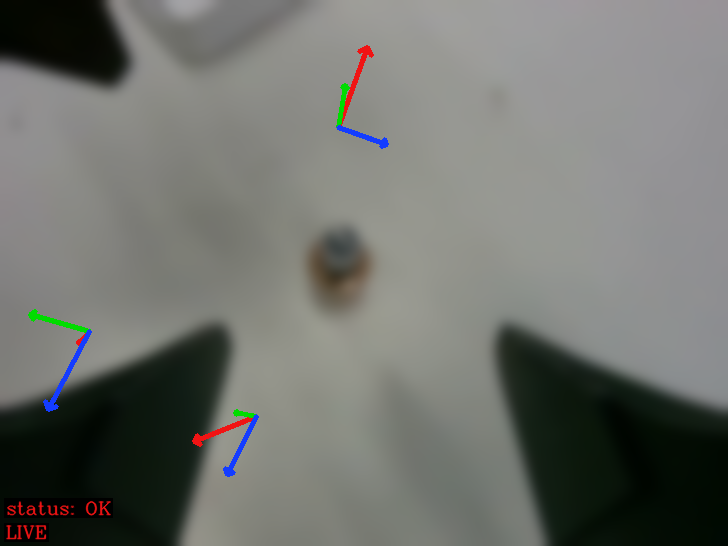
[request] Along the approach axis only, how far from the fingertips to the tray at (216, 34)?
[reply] approx. 257 millimeters
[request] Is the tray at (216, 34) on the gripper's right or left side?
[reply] left
